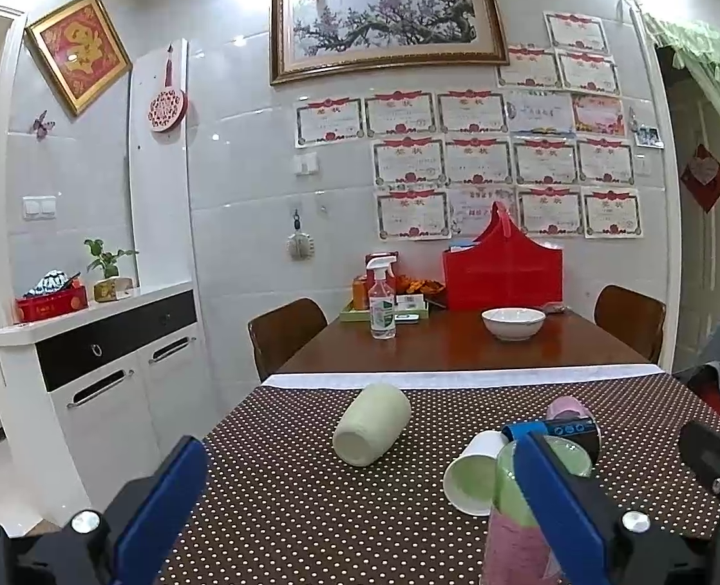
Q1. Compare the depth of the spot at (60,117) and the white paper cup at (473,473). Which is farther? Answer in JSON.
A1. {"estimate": "spot at (60,117)"}

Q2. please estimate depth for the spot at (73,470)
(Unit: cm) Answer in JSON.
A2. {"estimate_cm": 90}

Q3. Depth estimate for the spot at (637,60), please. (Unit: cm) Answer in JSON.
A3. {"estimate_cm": 121}

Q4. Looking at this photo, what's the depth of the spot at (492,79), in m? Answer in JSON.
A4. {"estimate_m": 1.37}

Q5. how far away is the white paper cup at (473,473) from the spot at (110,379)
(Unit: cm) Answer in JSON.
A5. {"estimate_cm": 123}

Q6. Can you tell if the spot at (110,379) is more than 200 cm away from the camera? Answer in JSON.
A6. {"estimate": false}

